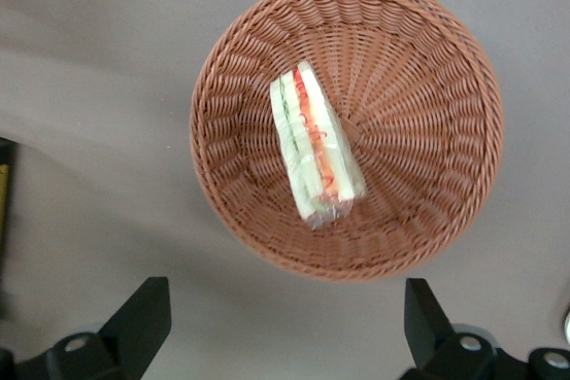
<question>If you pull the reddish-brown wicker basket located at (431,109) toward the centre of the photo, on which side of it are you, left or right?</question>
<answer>left</answer>
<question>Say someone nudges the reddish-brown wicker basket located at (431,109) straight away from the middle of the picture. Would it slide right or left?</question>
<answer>right</answer>
